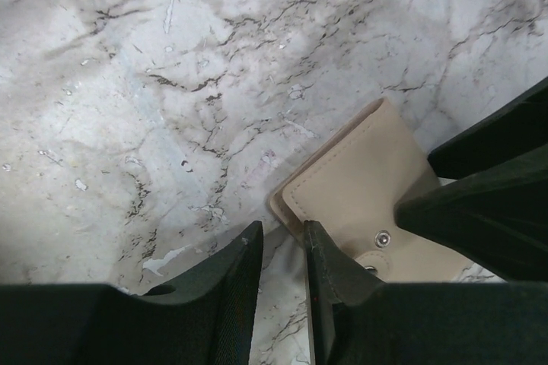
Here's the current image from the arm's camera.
sideways offset of the card holder at [354, 190] from fingertips (centimeters): right: 3.4
TCP to the card holder at [354, 190] along tool axis (centimeters): 1.8
